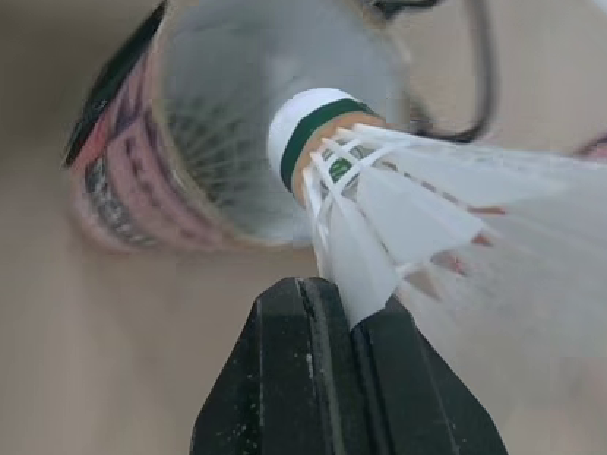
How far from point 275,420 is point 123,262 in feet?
0.647

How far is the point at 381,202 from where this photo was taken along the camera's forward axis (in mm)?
95

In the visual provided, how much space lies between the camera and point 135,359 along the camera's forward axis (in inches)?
9.06

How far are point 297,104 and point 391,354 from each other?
77 mm

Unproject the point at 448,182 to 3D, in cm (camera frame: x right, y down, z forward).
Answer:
(2.3, -0.7, 9.4)

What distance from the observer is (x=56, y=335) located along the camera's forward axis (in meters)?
0.217

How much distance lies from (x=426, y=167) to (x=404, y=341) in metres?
0.038

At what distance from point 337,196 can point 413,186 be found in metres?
0.013

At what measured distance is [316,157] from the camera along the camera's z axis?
0.115 metres

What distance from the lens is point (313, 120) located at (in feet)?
0.402

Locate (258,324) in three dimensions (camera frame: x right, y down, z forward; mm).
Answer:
(-6, 12, 72)

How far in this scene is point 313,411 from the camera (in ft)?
0.197

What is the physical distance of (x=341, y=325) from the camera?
0.074 m

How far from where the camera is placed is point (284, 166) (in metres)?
0.126

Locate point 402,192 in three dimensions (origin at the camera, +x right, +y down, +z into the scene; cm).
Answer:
(1.6, -0.6, 9.3)

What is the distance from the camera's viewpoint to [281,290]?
0.079 meters
